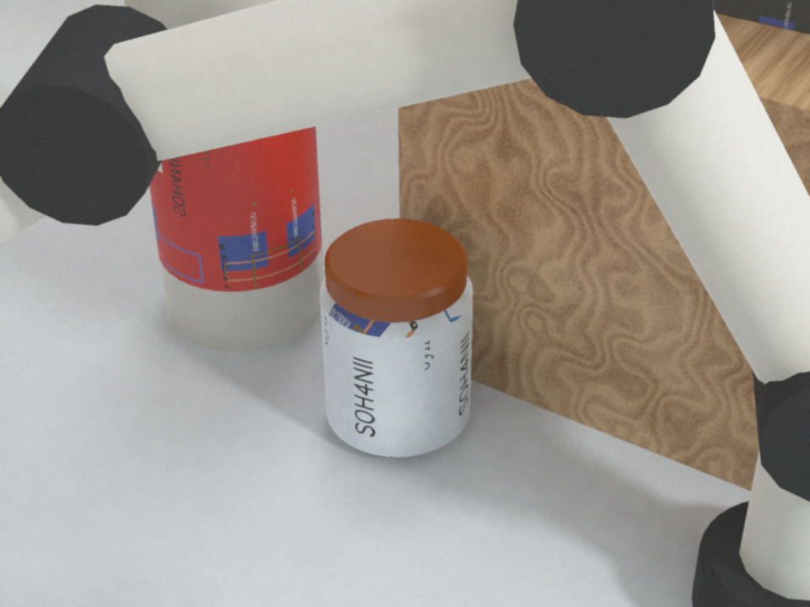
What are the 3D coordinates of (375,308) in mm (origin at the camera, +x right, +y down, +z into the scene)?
(-13, 2, 637)

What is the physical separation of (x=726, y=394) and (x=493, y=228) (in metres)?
0.132

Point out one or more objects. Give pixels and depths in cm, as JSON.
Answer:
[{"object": "jar", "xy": [396, 337], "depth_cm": 64.2}]

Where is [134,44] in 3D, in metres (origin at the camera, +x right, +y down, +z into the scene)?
(-0.098, -0.094, 0.519)

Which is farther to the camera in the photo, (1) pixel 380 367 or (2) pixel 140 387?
(2) pixel 140 387

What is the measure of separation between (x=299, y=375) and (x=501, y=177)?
0.534 ft

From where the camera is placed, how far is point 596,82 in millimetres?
439

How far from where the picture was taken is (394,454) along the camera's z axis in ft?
2.248

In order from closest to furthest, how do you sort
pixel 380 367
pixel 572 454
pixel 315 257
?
pixel 380 367, pixel 572 454, pixel 315 257

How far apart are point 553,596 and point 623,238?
161 mm

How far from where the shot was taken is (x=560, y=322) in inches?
26.96

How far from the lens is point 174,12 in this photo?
0.645 meters

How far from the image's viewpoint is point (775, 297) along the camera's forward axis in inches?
19.26

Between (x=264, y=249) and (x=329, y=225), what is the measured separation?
5.31 inches

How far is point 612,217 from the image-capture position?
635 mm

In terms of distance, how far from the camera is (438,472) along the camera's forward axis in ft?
2.251

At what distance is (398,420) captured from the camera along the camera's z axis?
0.672m
